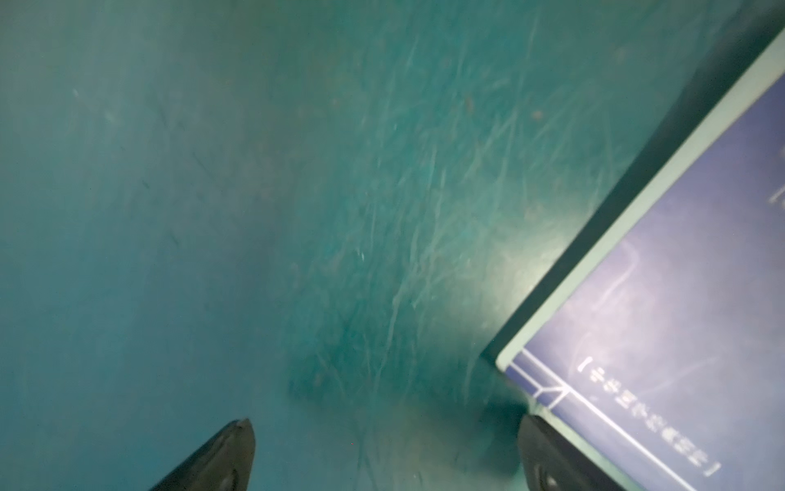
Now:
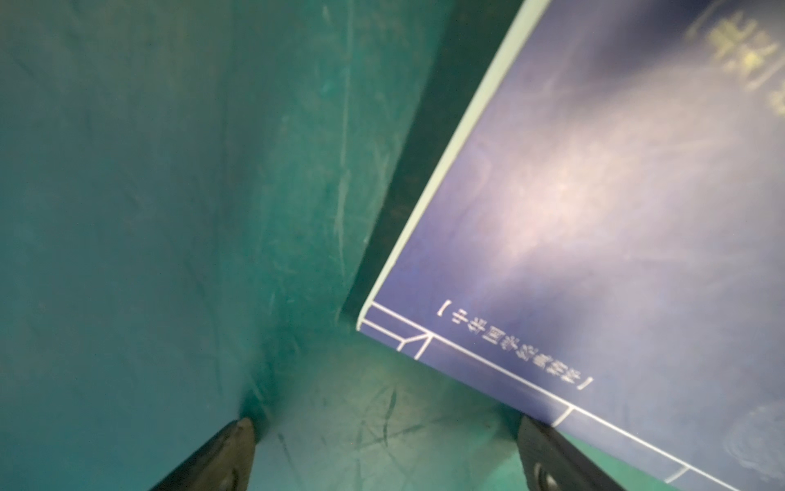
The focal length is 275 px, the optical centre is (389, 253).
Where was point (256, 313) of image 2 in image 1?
[391, 440]
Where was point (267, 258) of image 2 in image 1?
[407, 400]
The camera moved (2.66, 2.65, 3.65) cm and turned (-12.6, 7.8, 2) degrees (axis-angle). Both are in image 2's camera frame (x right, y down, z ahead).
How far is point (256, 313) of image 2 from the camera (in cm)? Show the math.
Match in image 1: (391, 440)
Lens distortion: small, but non-square pixels can throw off triangulation
Depth by eye: about 8.1 cm
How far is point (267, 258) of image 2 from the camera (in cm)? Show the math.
Match in image 1: (407, 400)
Lens distortion: small, but non-square pixels can throw off triangulation
Depth by eye: about 7.5 cm
